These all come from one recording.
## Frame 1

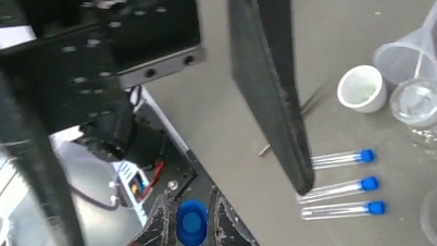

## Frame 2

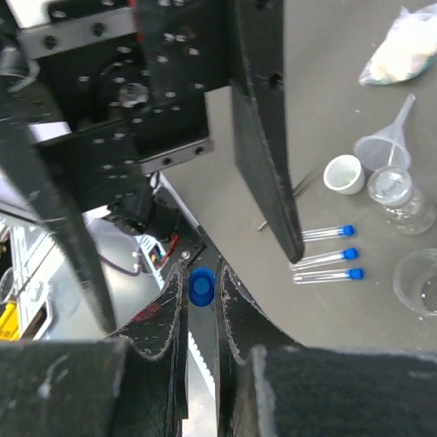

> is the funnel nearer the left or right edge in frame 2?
right
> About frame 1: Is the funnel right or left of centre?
right
